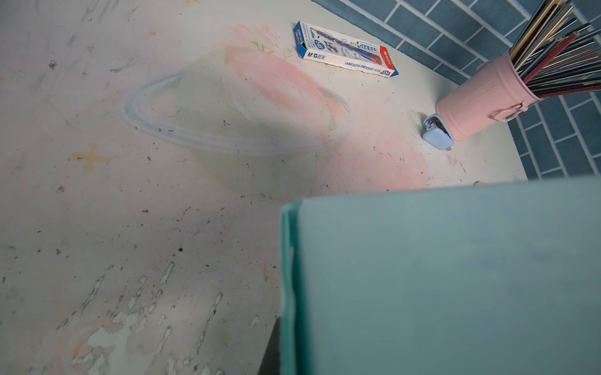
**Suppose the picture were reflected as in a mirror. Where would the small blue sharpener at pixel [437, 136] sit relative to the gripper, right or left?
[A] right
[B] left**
B

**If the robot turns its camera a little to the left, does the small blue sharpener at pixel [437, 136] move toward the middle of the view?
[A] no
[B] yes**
A

